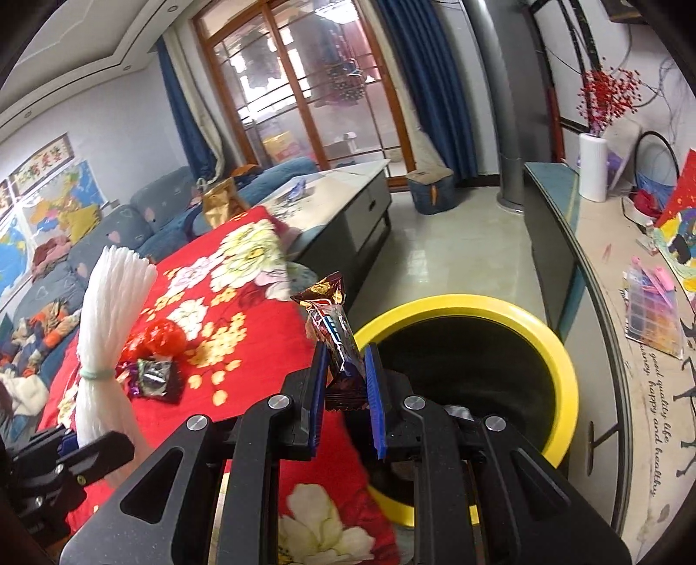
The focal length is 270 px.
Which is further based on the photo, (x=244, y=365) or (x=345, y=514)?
(x=244, y=365)

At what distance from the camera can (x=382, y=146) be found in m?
2.06

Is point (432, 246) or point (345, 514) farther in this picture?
point (432, 246)

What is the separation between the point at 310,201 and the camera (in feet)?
3.75

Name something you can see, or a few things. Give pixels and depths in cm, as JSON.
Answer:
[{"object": "bin", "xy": [560, 347], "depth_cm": 20.7}]

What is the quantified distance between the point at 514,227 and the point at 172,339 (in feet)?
5.12

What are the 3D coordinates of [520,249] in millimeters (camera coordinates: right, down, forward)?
(856, -175, 1105)

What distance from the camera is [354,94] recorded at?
1.83m

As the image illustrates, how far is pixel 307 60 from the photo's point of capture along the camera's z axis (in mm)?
1724

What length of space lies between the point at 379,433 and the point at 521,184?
1694 millimetres

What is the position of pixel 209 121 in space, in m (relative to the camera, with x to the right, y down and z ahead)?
(-1.374, -1.650, 2.055)

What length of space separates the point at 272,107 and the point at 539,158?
2.31m

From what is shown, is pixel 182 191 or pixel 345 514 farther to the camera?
pixel 182 191

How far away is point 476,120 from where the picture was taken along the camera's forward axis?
143.4cm

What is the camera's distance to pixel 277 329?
284 millimetres

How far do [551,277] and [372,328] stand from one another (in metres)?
0.67

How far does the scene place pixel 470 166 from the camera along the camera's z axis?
160.2 centimetres

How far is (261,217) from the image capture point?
64.3 cm
